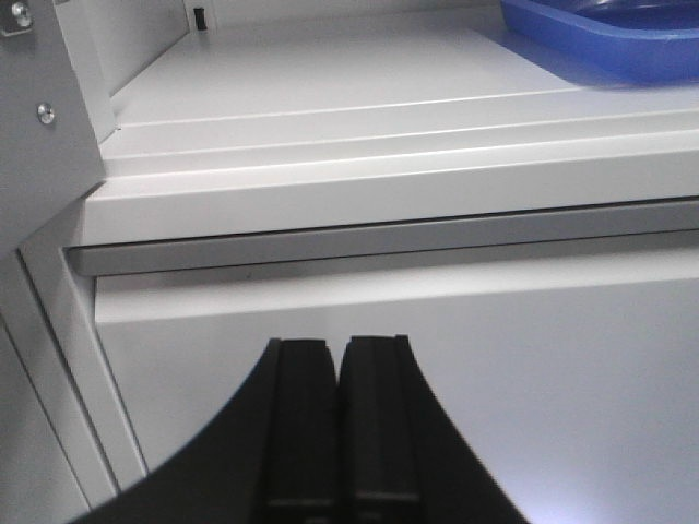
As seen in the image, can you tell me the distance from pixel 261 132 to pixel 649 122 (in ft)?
0.607

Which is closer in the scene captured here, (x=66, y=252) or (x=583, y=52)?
(x=66, y=252)

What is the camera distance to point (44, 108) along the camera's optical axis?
0.205m

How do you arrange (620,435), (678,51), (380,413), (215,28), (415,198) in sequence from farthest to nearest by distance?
1. (215,28)
2. (620,435)
3. (678,51)
4. (415,198)
5. (380,413)

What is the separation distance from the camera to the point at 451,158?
243 mm

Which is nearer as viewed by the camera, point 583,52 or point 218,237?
point 218,237

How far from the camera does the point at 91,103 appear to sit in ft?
0.854

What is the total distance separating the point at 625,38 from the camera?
27.4cm

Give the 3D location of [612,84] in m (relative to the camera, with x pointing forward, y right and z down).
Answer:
(0.300, 0.151, -0.085)

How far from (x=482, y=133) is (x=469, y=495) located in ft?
0.677

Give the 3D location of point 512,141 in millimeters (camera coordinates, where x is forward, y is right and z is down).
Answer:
(251, 81, -45)

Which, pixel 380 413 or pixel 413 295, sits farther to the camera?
pixel 413 295

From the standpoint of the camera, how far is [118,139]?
10.99 inches

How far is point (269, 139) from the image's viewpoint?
0.872ft

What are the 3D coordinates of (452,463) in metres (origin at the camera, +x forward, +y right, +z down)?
(0.076, 0.016, 0.032)

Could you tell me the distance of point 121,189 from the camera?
0.779 feet

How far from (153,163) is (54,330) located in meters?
0.099

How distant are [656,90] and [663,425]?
7.31 inches

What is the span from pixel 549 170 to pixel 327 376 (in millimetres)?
171

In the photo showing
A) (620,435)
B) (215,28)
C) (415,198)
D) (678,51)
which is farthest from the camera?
(215,28)

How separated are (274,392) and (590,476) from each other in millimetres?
312

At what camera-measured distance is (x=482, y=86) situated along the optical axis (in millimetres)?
323

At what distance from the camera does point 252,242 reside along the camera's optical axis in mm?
246
